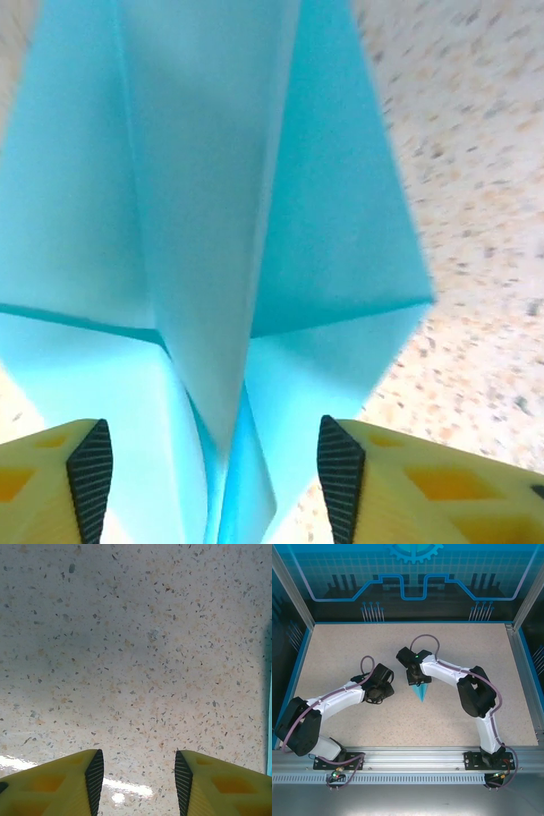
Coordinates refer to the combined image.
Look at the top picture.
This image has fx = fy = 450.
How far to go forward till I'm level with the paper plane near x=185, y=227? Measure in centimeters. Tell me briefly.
The paper plane near x=185, y=227: 5.0 cm.
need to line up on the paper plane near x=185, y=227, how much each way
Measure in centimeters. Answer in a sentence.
The offset is 0.8 cm left and 2.9 cm up.
